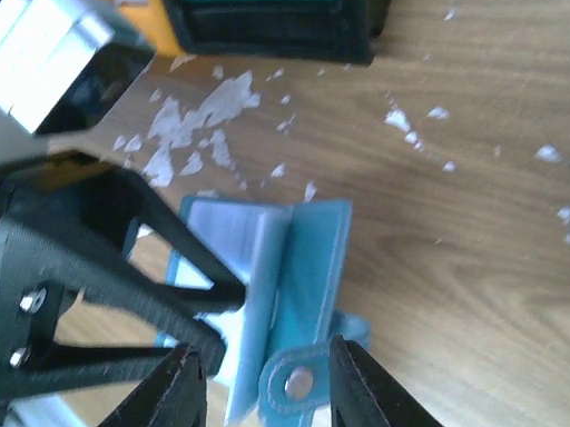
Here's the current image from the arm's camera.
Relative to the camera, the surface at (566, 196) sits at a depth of 179 mm.
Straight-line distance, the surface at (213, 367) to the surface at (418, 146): 139 mm.
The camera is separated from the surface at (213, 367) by 144 mm.
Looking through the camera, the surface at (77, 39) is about 122 mm away.
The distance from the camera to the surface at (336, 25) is 193 mm.
